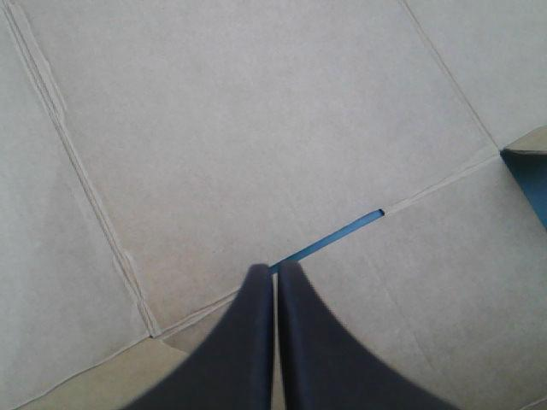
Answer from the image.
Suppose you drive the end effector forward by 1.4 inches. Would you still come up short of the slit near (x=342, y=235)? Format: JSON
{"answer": true}
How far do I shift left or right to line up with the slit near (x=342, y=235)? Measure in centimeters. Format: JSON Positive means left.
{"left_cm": -3.2}
